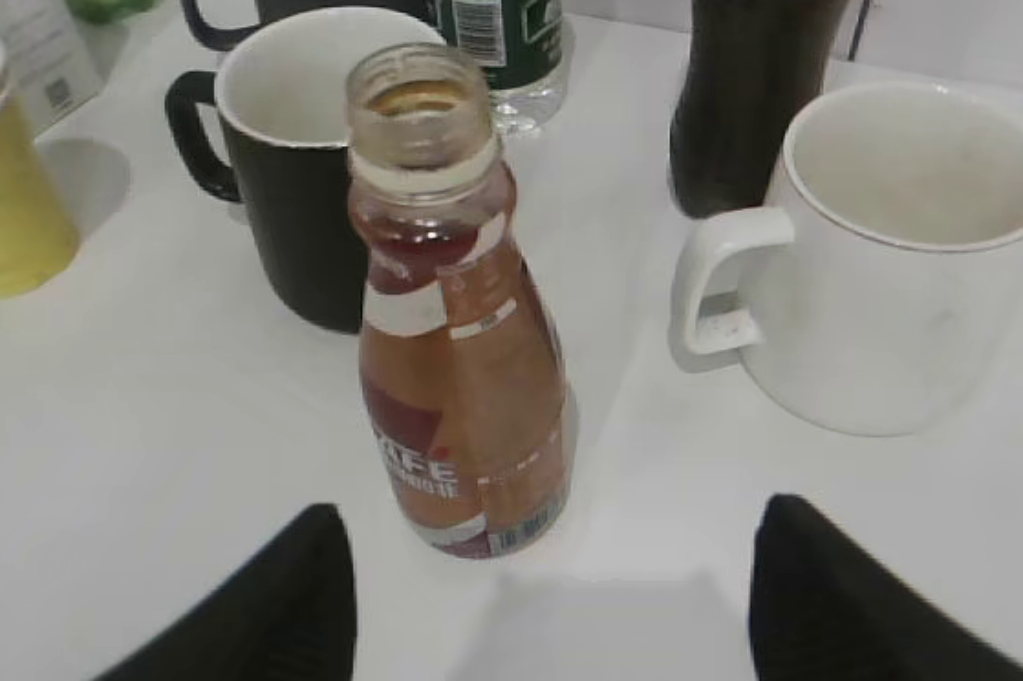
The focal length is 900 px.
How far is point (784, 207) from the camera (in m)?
0.267
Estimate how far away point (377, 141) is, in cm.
17.5
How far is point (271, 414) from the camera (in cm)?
31.3
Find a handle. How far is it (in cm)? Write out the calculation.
Position in the image: (193, 92)
Endpoints: (186, 74), (211, 193)
Apparent span = √((211 - 186)² + (193 - 74)²) = 122 px
True span ≈ 4.3 cm
Depth = focal length × true span / apparent span = 900 × 4.3 / 122 = 31.7 cm
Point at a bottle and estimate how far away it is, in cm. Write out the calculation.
Position in the image: (462, 354)
Endpoints: (365, 323), (531, 278)
Apparent span = √((531 - 365)² + (323 - 278)²) = 172 px
True span ≈ 4.1 cm
Depth = focal length × true span / apparent span = 900 × 4.1 / 172 = 21.5 cm
